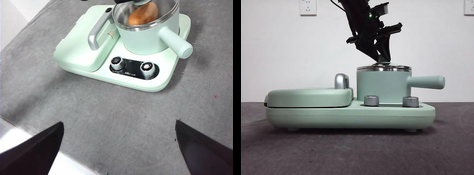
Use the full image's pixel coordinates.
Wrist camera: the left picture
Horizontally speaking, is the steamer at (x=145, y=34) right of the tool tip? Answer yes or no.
Yes
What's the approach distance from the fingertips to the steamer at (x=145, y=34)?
28.0 cm
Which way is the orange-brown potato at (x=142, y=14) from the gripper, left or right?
Right
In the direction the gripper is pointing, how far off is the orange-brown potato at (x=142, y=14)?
31.6 cm
